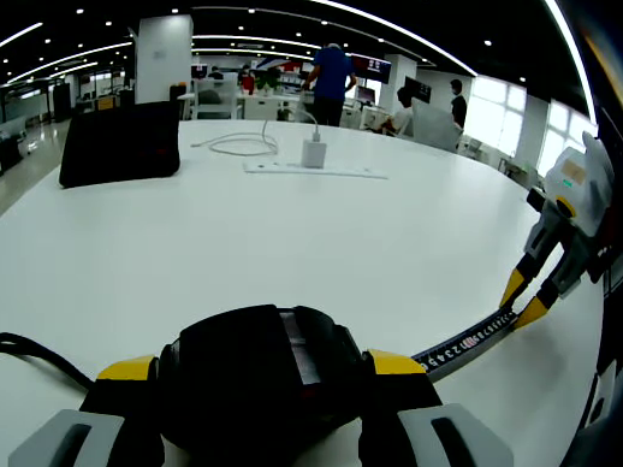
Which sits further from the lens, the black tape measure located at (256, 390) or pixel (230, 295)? Pixel (230, 295).
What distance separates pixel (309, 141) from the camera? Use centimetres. 45.3 cm.
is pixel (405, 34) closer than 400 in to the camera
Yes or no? Yes.
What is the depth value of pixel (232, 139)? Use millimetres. 618 mm.
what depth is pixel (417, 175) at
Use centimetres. 61.0 cm.
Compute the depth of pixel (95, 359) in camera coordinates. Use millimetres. 108 mm.
